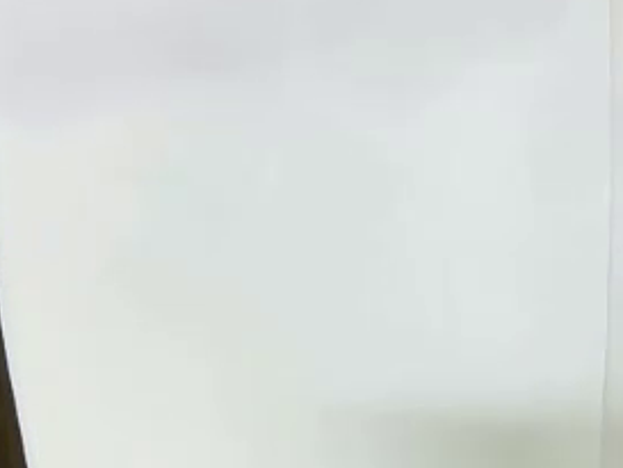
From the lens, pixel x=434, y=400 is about 212 mm away.
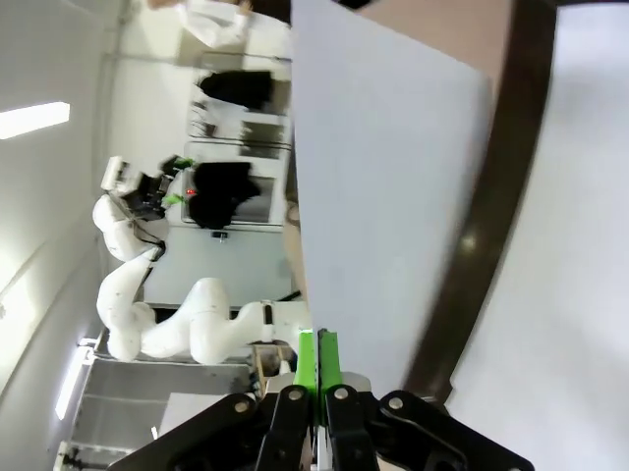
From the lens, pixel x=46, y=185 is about 2538 mm away.
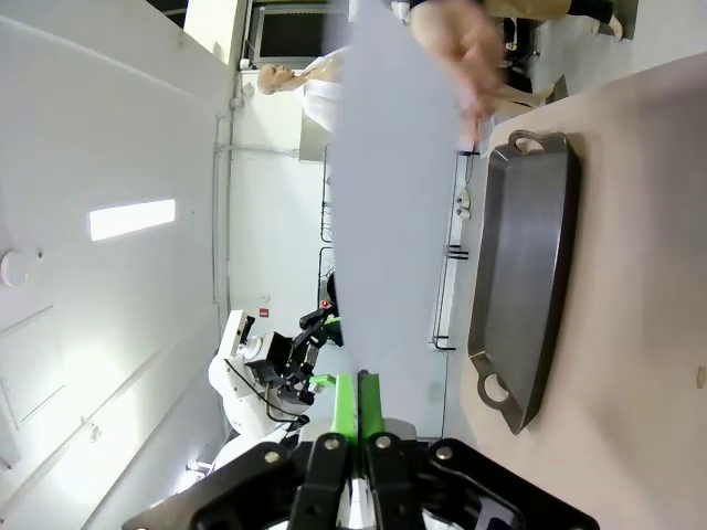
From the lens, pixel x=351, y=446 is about 105 mm away.
